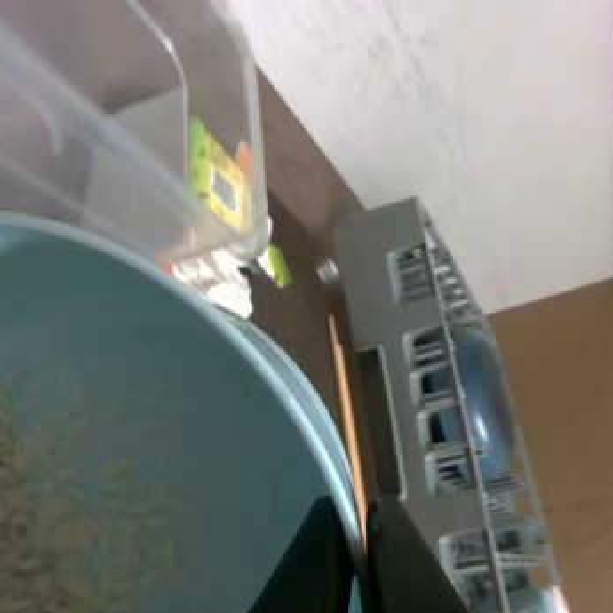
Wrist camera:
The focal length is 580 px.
The distance from the gripper fingertips to the light blue cup near (0, 299) is what, in millimetres?
around 93 millimeters
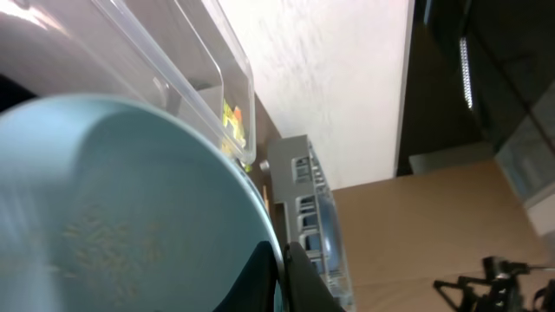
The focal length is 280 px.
The distance from the gripper fingertips to the light blue cup near (135, 224) is what, in millimetres?
around 84 millimeters
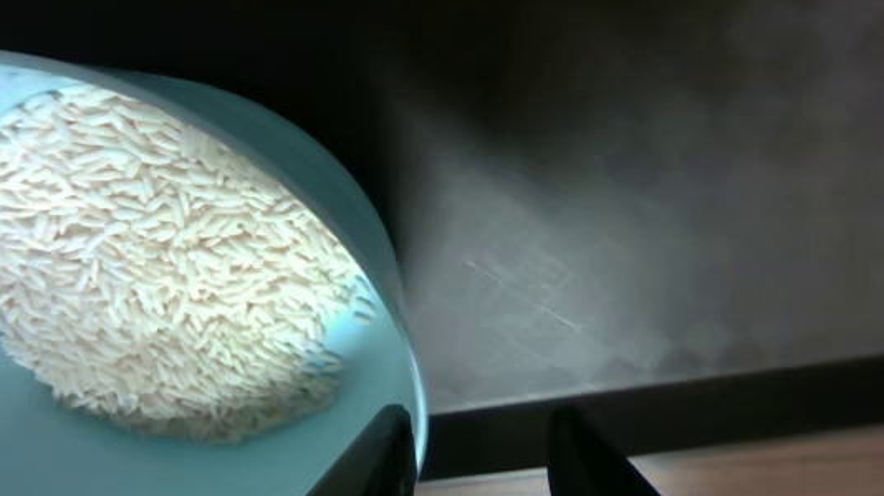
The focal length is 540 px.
The distance from the gripper fingertips to the light blue cup near (57, 478) is what, in millimetres?
around 109 millimeters
